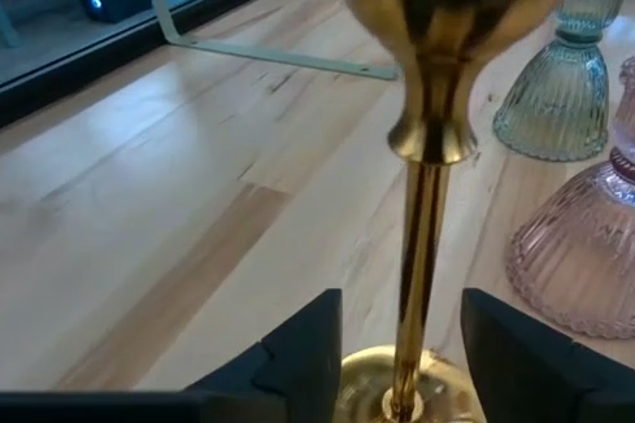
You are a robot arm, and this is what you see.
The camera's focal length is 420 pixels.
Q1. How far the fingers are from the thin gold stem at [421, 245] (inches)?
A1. 1.6 in.

